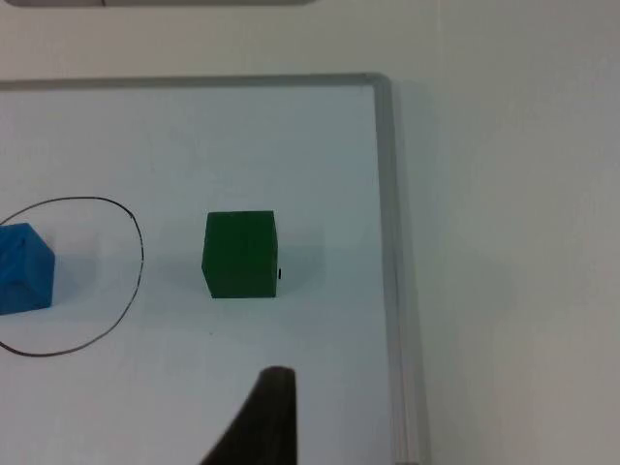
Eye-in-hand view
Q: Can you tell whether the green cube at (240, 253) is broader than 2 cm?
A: Yep.
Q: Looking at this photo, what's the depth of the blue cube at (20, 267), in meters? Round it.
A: 0.42 m.
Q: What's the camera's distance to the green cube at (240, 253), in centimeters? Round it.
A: 41 cm.
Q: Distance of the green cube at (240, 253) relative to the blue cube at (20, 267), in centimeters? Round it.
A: 15 cm.
